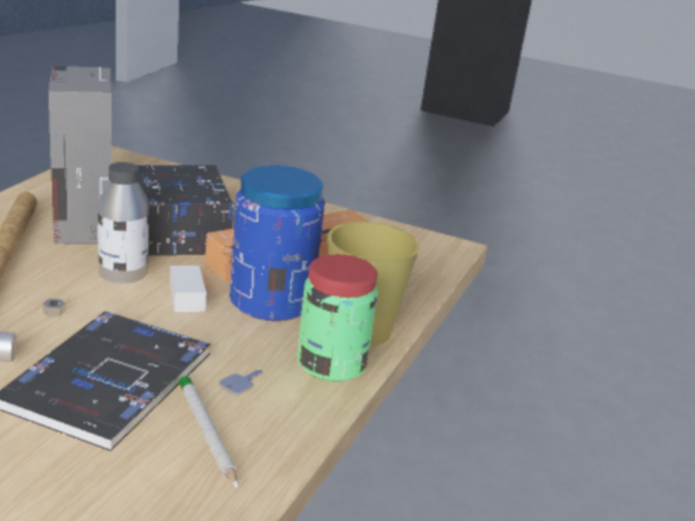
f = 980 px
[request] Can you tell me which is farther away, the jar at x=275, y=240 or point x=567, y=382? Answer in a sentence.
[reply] Of the jar at x=275, y=240 and point x=567, y=382, the more remote from the camera is point x=567, y=382.
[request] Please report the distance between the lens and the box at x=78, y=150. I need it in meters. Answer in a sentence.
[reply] Along the camera's viewing axis, the box at x=78, y=150 is 1.031 m out.
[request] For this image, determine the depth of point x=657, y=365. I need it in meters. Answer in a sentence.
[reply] The photo places point x=657, y=365 at a depth of 2.520 m.
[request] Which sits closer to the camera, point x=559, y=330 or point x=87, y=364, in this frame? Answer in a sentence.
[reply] Comparing how far point x=559, y=330 and point x=87, y=364 are from the camera, the nearer is point x=87, y=364.
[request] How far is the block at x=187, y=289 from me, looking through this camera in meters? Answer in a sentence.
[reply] The distance between the camera and the block at x=187, y=289 comes out to 0.970 m.
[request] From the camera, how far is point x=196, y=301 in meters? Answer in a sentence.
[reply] From where the picture was taken, point x=196, y=301 is about 0.971 m away.
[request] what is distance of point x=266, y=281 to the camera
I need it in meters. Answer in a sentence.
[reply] In this image, the depth of point x=266, y=281 is roughly 0.950 m.
